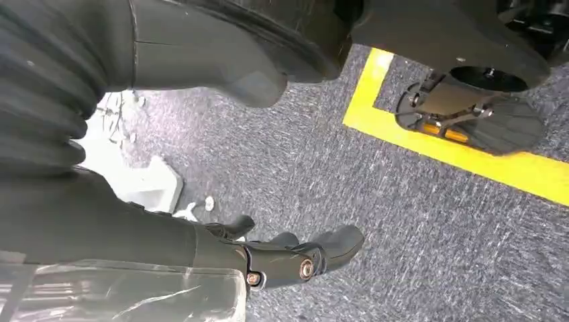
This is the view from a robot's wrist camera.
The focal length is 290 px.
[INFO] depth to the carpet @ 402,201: 48.0 cm.
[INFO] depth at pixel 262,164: 70.9 cm.
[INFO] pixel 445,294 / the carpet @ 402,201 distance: 14.8 cm.
